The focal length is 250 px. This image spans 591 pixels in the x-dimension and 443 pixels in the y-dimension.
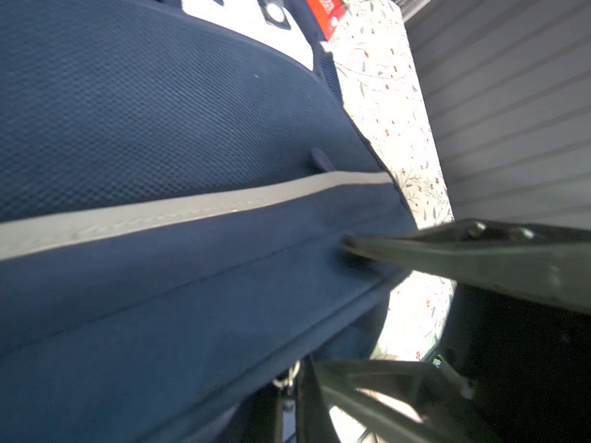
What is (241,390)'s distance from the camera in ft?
0.23

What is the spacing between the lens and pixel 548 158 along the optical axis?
0.53 m

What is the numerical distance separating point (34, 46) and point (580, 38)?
0.77 m

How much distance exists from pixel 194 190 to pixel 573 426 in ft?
0.46

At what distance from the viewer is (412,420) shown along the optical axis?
92 millimetres

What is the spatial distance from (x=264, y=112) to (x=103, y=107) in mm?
69

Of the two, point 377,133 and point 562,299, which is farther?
point 377,133

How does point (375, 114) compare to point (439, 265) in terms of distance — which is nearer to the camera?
point (439, 265)

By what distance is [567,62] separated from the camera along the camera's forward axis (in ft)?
1.59

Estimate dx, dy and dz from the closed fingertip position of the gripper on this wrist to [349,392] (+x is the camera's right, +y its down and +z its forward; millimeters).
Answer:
(25, 11, 2)

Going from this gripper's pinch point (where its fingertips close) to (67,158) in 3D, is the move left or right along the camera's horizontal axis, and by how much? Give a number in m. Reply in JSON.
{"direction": "left", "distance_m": 0.058}

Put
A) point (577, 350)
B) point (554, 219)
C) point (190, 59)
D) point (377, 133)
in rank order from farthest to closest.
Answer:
1. point (554, 219)
2. point (377, 133)
3. point (190, 59)
4. point (577, 350)

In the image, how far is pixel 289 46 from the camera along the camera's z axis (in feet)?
0.59

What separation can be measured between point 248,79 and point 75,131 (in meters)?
0.08

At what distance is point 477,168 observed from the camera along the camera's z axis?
0.62 m

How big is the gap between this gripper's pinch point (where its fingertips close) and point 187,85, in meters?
0.11

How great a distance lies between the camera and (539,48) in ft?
1.67

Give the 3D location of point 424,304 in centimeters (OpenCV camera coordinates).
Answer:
(23.7, 14.2, 46.6)

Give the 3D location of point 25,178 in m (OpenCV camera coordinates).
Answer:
(-0.066, -0.010, 0.059)

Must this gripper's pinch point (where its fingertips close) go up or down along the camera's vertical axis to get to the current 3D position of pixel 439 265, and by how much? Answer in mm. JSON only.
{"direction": "up", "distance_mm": 37}

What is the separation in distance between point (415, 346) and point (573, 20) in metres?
0.63

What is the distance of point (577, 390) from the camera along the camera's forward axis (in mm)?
81

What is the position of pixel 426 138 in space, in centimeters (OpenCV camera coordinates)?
(30.6, -18.2, 59.4)

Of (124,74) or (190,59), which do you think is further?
(190,59)

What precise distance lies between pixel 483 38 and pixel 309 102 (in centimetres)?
66.2

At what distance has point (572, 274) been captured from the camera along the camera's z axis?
70mm

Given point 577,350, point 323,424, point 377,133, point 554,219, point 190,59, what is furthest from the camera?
point 554,219
